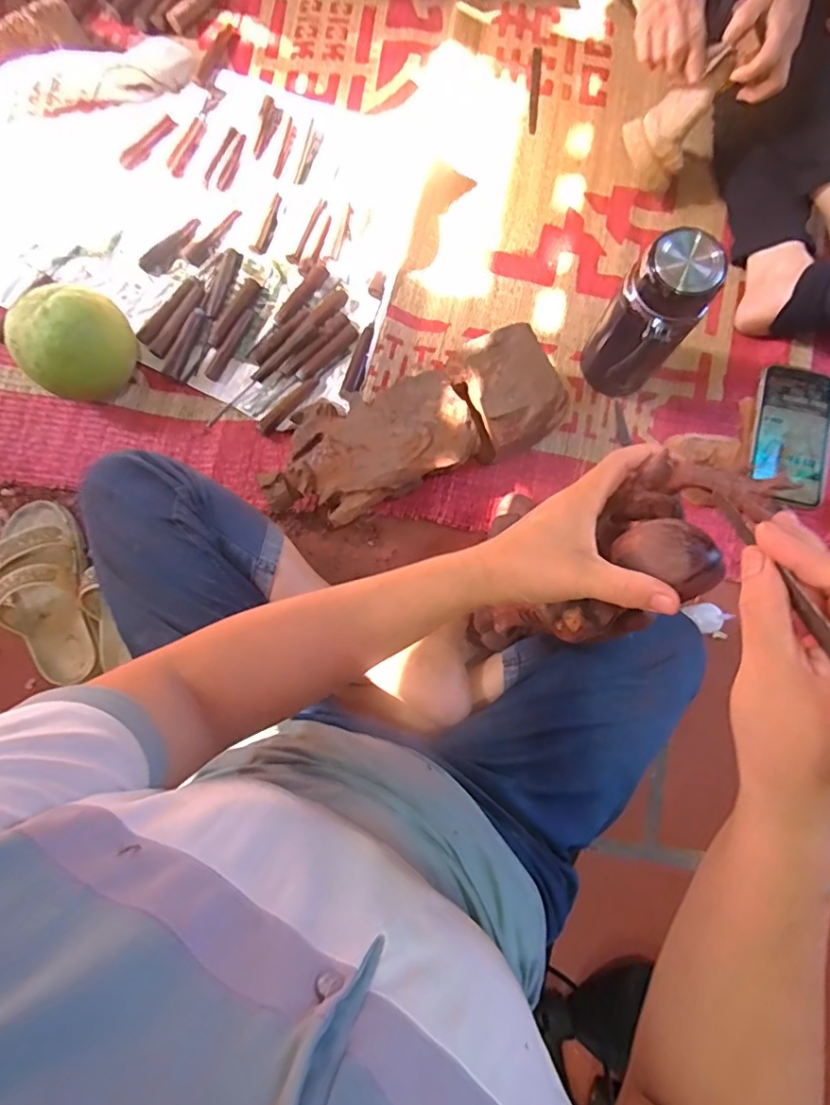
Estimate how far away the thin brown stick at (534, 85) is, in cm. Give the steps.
Edge pixels: (537, 47), (531, 134)
Physical size ≈ 13.8 cm
Apparent size = √((537 − 531)² + (134 − 47)²) = 87 px
Focal length ≈ 550 px
Depth = focal length × physical size ÷ apparent size = 550 × 13.8 ÷ 87 = 87.2 cm
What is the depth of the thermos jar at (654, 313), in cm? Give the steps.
Edge pixels: (712, 235), (594, 391)
Physical size ≈ 23.5 cm
Apparent size = √((712 − 594)² + (391 − 235)²) = 196 px
Depth = focal length × physical size ÷ apparent size = 550 × 23.5 ÷ 196 = 65.9 cm
